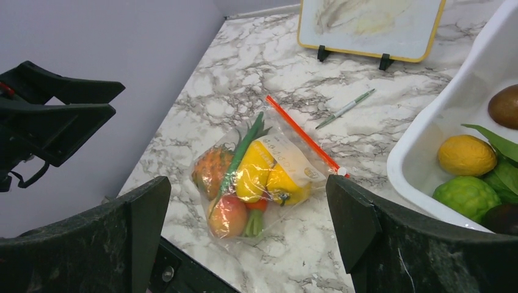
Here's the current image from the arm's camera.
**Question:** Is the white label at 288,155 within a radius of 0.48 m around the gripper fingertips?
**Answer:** yes

